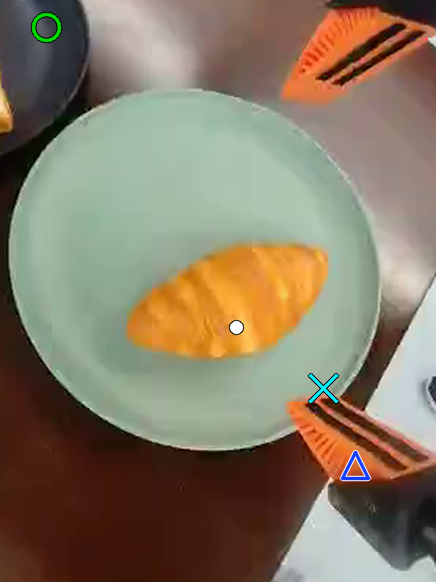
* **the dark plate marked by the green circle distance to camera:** 0.271 m
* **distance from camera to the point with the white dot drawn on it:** 0.224 m
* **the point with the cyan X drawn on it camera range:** 0.255 m
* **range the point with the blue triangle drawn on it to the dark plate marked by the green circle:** 0.350 m
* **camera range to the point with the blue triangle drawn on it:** 0.135 m
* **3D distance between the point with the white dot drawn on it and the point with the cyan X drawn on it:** 0.079 m
